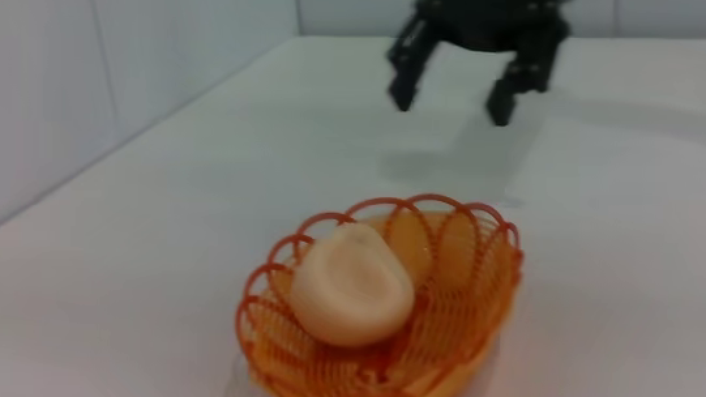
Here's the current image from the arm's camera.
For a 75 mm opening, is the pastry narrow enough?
Yes.
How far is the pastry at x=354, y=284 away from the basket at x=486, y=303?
Measured in 3D, the distance from the pastry to the basket is 69 mm.
